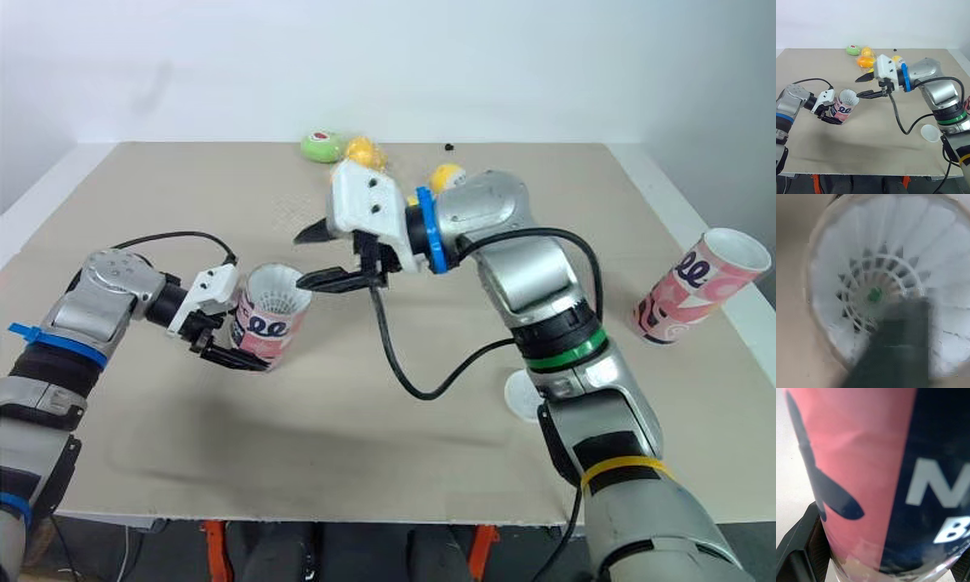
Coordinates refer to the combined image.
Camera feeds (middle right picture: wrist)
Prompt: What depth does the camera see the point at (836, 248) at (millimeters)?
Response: 139 millimeters

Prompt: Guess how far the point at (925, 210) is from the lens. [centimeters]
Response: 13.9 centimeters

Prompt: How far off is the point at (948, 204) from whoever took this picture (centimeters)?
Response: 13.8 centimeters

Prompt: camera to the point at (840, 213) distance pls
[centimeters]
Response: 13.4 centimeters

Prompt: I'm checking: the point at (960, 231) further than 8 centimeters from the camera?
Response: Yes

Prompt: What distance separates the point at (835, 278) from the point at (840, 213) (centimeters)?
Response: 2.4 centimeters

